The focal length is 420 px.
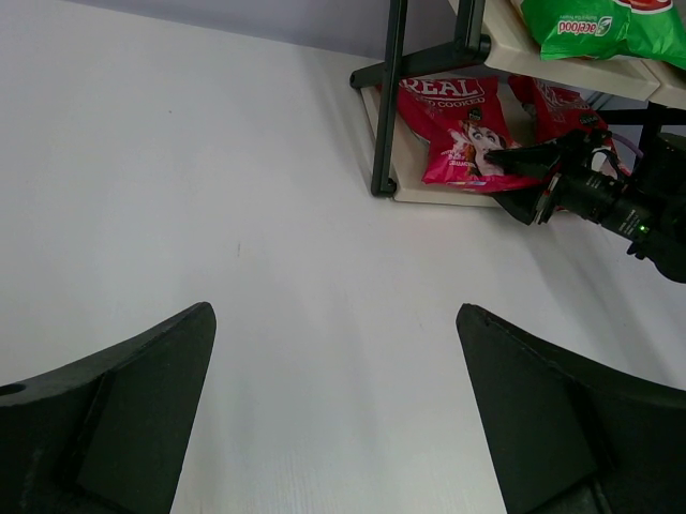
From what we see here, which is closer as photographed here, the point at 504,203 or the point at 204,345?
the point at 204,345

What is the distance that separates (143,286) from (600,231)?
0.68 m

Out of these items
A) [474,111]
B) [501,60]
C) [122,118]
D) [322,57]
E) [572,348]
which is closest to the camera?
[501,60]

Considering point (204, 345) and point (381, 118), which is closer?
point (204, 345)

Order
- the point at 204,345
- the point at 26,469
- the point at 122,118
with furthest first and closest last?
the point at 122,118, the point at 204,345, the point at 26,469

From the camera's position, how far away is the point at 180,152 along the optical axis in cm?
48.4

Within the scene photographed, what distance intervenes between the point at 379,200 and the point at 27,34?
1.547 feet

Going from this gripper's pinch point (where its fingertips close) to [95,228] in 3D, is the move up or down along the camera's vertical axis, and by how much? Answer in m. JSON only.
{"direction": "up", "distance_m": 0.051}

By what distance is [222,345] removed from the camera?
389mm

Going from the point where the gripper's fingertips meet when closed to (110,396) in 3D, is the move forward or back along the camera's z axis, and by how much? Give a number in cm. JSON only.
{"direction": "back", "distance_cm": 6.7}

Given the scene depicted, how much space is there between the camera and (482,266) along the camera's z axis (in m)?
0.55

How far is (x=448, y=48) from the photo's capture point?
0.40 metres

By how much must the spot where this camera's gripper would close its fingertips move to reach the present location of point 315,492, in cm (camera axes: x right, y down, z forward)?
(-2.3, 17.8, 20.4)

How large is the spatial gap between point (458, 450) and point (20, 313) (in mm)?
417

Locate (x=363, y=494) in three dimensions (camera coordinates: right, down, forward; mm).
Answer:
(17, 205, 365)

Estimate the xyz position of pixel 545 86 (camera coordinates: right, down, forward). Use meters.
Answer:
(0.328, -0.287, 0.678)

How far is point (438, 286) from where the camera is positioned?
510 mm

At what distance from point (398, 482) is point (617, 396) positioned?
35.9 cm

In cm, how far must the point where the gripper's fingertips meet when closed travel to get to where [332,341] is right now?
28.6

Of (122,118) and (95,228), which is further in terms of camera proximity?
(122,118)

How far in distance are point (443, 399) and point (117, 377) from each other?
0.40 metres

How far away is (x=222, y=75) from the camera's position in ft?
1.88

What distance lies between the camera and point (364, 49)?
712 millimetres

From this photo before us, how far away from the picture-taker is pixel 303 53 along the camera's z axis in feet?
2.17

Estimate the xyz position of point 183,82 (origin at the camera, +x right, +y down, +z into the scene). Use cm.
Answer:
(-21.0, -23.3, 54.2)

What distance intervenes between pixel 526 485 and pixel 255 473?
0.988ft

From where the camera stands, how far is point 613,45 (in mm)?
385
